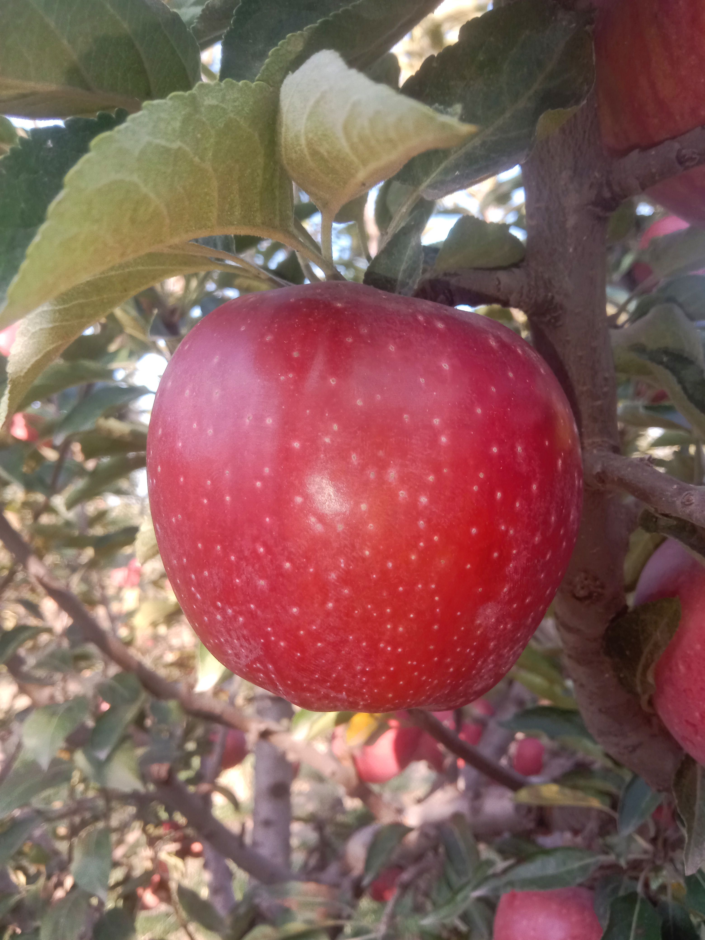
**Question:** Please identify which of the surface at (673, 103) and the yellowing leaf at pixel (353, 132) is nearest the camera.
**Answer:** the yellowing leaf at pixel (353, 132)

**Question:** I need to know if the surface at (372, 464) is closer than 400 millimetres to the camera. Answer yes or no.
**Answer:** yes

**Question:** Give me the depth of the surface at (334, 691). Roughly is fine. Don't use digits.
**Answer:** two hundred thirty-five millimetres

